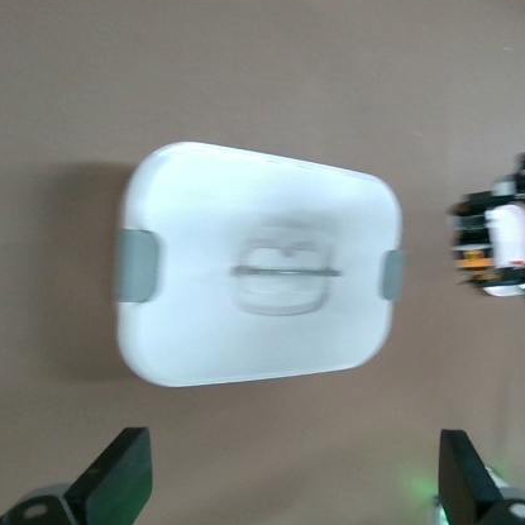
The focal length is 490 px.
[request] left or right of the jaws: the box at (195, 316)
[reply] left
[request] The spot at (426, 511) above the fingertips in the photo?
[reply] no
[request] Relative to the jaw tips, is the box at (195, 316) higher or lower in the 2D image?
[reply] higher
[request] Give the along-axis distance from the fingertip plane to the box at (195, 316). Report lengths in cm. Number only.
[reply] 31.6
